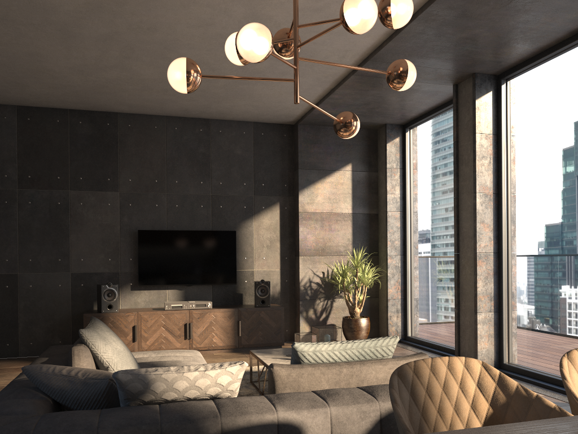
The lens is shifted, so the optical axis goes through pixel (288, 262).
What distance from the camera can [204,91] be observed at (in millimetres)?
5606

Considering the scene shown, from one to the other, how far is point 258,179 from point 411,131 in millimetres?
2179

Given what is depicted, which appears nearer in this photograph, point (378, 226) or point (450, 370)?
point (450, 370)

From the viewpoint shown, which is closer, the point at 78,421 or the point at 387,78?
the point at 78,421

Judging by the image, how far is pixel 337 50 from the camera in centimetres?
454

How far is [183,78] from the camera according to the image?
271 centimetres

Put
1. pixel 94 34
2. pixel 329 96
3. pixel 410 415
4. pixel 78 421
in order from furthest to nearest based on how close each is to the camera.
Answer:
pixel 329 96, pixel 94 34, pixel 78 421, pixel 410 415

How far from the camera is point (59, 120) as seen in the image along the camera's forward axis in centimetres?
617

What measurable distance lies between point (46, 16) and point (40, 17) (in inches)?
1.9

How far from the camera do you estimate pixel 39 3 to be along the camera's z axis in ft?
12.1

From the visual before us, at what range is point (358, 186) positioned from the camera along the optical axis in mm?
7071

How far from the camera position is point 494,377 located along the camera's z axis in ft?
5.18

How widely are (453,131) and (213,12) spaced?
284 centimetres

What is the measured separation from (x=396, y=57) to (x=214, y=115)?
2.77m

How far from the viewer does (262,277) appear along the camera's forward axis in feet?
22.6

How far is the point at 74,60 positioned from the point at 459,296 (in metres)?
4.52

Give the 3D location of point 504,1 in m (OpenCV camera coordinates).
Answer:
(1.57, -1.89, 3.62)

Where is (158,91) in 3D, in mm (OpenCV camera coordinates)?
(-1459, -1921, 5592)

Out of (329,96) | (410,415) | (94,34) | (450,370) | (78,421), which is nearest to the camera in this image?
(410,415)

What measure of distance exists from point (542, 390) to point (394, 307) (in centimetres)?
271

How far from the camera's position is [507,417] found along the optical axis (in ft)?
5.02

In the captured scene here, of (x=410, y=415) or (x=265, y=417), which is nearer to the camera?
(x=410, y=415)

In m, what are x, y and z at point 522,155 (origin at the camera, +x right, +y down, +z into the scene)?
(2.24, -1.03, 4.78)
